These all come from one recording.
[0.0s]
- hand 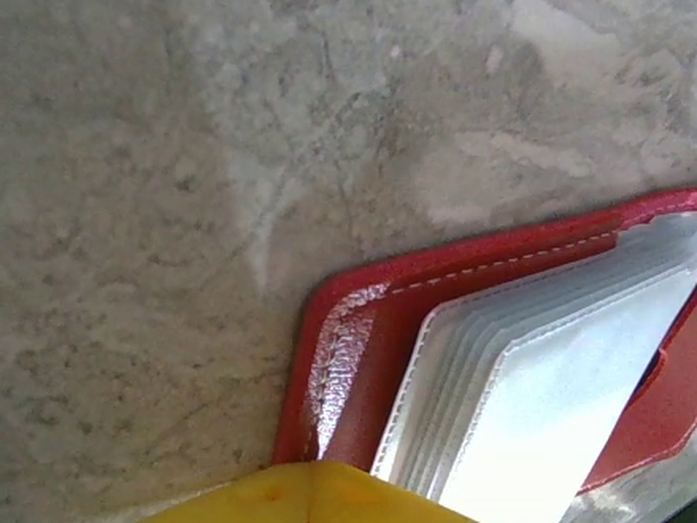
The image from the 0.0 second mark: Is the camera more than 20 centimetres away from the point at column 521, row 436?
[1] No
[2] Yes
[1] No
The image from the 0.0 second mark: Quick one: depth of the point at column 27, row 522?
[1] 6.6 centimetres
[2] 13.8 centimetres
[1] 6.6 centimetres
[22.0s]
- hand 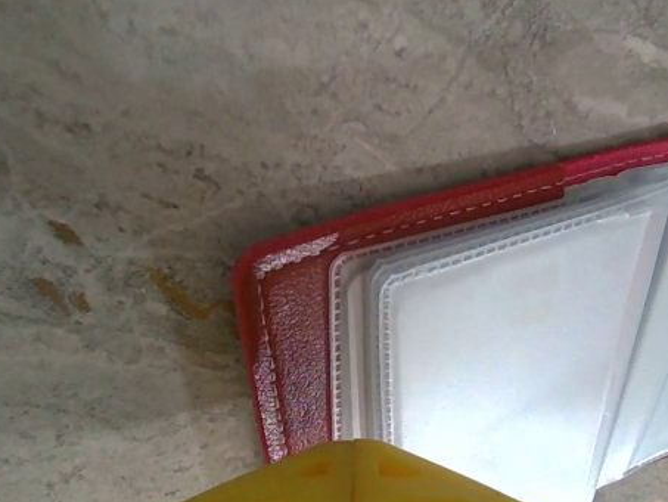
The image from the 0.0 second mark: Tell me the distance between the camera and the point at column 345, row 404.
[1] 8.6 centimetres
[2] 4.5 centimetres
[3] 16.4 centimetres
[1] 8.6 centimetres
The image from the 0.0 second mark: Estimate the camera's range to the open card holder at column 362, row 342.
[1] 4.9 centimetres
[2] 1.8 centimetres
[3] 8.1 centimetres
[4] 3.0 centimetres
[3] 8.1 centimetres
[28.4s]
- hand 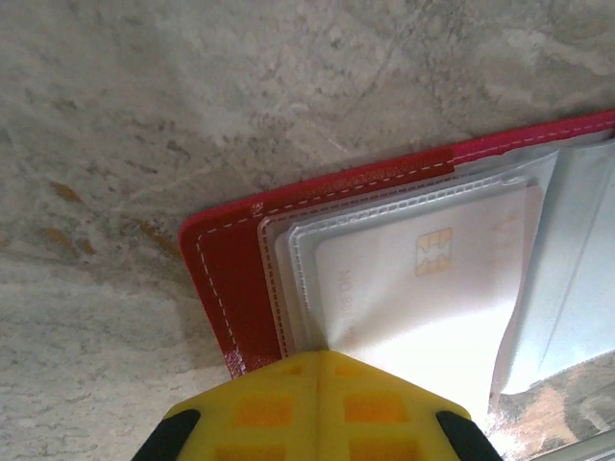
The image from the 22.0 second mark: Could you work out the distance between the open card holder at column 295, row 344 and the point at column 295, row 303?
0.8 centimetres.
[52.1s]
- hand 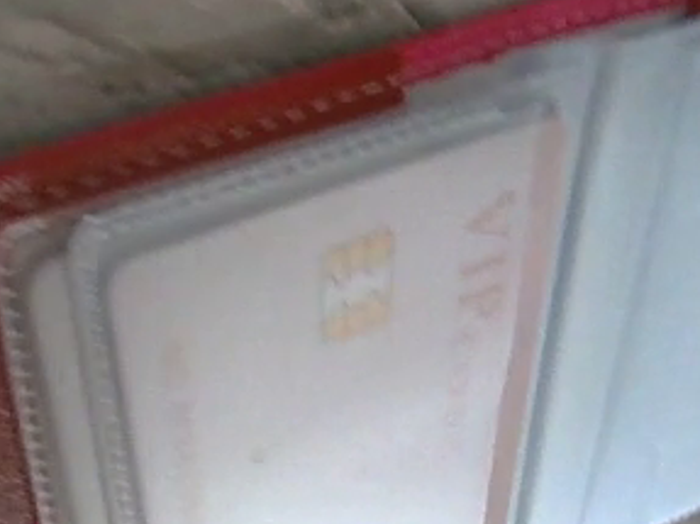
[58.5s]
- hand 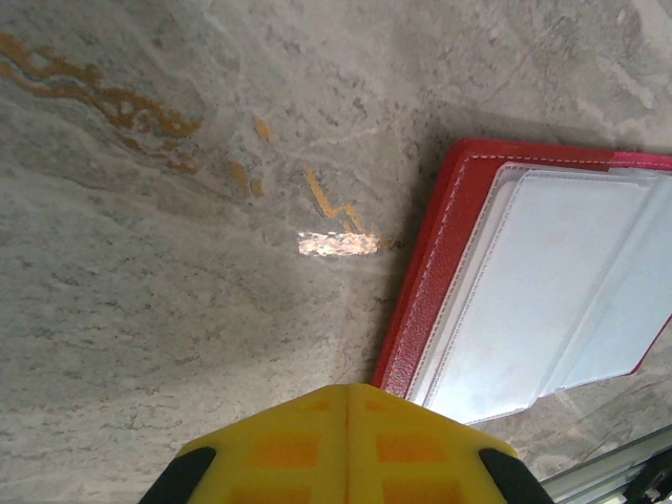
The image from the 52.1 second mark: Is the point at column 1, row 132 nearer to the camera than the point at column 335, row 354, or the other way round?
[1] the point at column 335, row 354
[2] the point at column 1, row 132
[2] the point at column 1, row 132
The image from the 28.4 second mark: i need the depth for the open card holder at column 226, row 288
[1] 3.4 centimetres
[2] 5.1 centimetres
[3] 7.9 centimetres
[3] 7.9 centimetres
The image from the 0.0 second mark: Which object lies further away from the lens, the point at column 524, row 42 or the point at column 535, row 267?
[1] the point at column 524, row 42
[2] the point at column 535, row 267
[2] the point at column 535, row 267
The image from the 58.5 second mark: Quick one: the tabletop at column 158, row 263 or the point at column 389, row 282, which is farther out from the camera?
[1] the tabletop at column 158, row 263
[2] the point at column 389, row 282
[2] the point at column 389, row 282
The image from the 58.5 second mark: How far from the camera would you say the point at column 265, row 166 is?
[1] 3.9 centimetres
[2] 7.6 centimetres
[2] 7.6 centimetres
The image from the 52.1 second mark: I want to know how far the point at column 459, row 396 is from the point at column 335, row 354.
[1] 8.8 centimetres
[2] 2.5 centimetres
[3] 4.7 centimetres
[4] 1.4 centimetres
[2] 2.5 centimetres
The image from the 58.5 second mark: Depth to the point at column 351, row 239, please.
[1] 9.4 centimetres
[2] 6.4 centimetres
[1] 9.4 centimetres
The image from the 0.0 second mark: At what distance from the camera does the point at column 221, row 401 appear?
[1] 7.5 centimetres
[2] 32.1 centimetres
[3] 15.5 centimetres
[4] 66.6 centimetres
[1] 7.5 centimetres
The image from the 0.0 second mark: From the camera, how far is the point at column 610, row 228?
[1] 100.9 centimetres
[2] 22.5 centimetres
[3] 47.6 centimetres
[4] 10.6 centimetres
[4] 10.6 centimetres
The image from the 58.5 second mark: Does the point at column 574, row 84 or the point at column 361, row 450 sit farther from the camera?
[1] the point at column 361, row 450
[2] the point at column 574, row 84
[2] the point at column 574, row 84
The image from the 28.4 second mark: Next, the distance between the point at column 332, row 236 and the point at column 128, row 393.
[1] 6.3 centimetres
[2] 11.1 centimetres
[1] 6.3 centimetres
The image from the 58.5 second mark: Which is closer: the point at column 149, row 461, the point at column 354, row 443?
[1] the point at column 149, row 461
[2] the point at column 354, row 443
[2] the point at column 354, row 443
